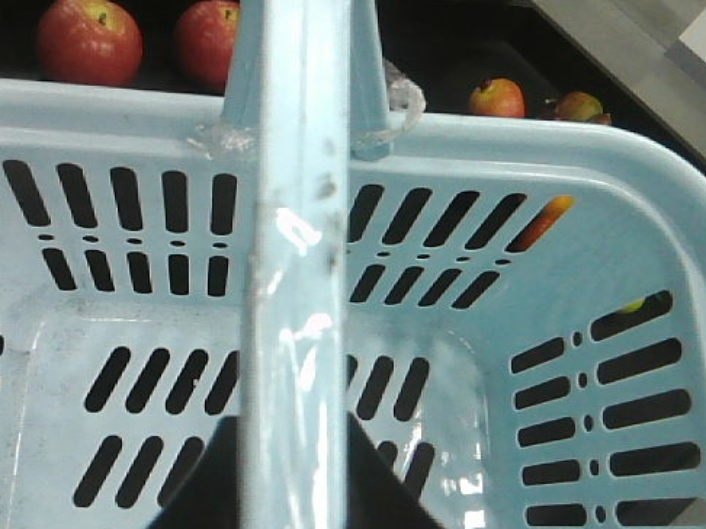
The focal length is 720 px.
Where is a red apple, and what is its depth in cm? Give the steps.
Location: (89, 39)
Endpoints: (36, 33), (142, 43)
Span in the image = √((142 - 36)² + (43 - 33)²) = 106 px
Actual span ≈ 9.1 cm
Distance = focal length × actual span / span in the image = 720 × 9.1 / 106 = 61.8 cm
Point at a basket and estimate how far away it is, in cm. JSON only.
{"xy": [53, 289], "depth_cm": 31.1}
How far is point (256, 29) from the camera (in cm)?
13.5
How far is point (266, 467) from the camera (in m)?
0.085
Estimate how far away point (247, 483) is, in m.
0.085
